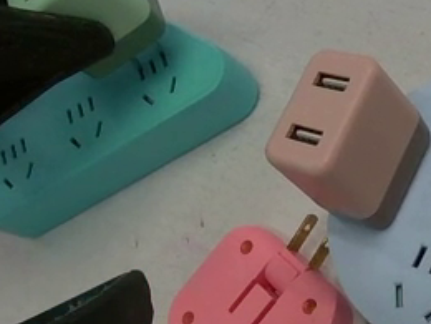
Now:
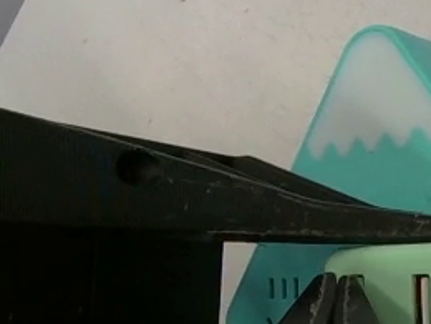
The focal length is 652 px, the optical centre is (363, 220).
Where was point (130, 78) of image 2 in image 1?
out of view
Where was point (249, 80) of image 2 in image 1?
hidden
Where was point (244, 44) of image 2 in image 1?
hidden
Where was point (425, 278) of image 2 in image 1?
moved
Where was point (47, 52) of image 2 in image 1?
out of view
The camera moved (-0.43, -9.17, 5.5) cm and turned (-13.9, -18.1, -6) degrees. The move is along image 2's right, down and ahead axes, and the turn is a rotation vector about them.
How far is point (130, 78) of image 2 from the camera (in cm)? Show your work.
In image 1: out of view, so can't triangulate
Depth: about 42.2 cm
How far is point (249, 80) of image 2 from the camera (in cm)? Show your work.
In image 1: hidden, so can't triangulate
Depth: about 33.8 cm
